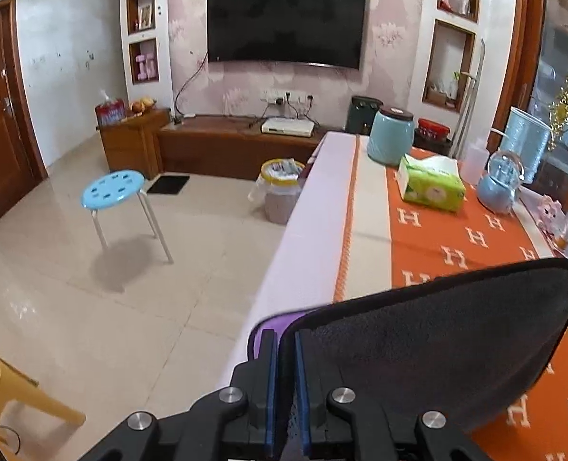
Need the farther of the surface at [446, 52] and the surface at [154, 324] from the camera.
the surface at [446, 52]
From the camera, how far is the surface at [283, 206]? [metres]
1.66 meters
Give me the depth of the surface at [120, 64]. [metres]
2.89 meters
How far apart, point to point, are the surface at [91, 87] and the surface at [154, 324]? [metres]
3.12 meters
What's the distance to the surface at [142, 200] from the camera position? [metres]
1.26 meters
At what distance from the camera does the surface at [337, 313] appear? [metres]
0.13 meters
